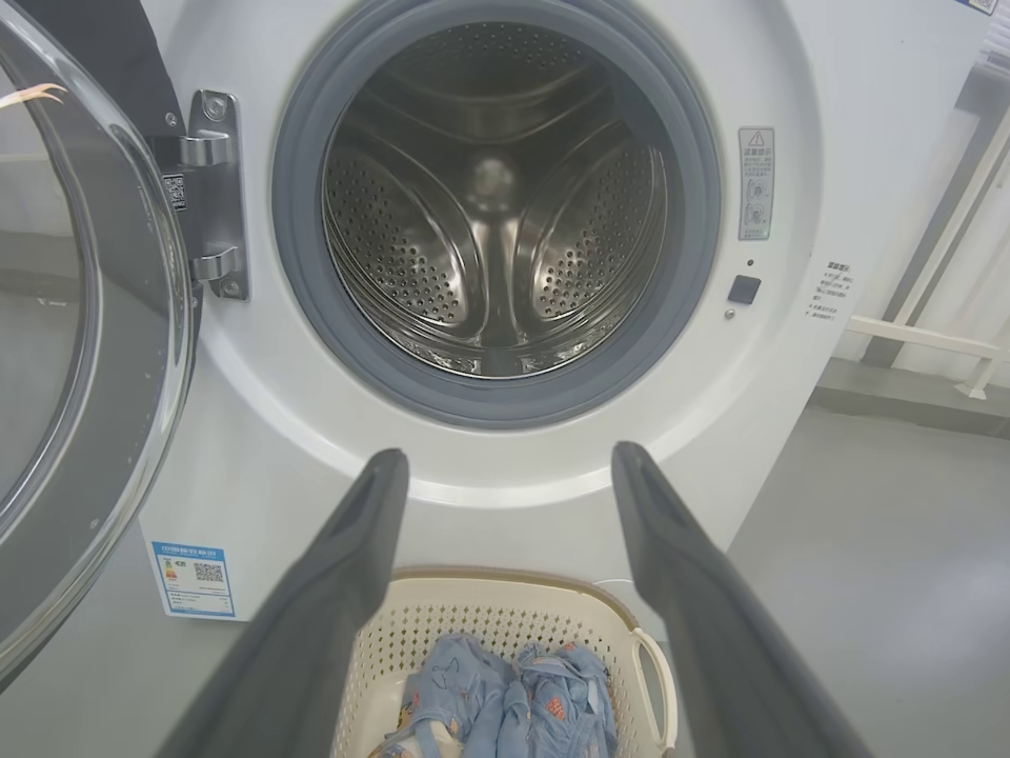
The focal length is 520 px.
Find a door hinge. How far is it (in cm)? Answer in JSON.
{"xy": [194, 156], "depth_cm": 30.5}
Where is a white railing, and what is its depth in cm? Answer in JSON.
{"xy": [998, 351], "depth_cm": 133.2}
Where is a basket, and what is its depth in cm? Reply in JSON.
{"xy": [511, 609], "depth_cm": 53.3}
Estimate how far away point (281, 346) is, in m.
0.405
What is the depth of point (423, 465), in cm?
47.5
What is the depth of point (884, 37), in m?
0.313
